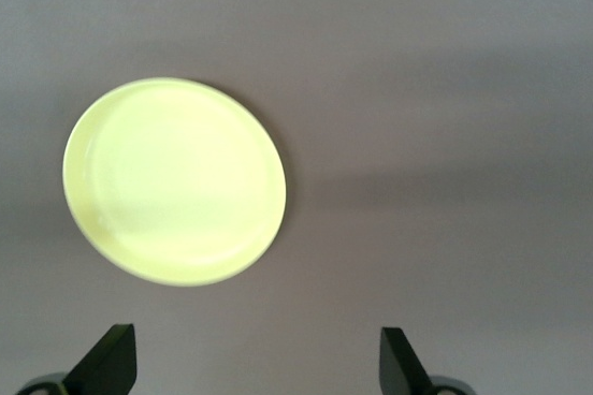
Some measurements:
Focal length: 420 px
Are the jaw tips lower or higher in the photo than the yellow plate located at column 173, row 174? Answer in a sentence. The jaw tips are lower in the photo.
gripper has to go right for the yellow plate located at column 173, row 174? No
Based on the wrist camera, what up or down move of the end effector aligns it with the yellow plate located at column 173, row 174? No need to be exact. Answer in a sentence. Looking through the wrist camera, the vertical separation between the gripper's forward line and the yellow plate located at column 173, row 174 is 47 mm up.
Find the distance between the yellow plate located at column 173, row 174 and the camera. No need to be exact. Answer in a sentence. From the viewpoint of this photo, the yellow plate located at column 173, row 174 is 357 mm away.
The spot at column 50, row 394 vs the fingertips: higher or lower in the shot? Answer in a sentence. In the shot, the spot at column 50, row 394 appears lower than the fingertips.
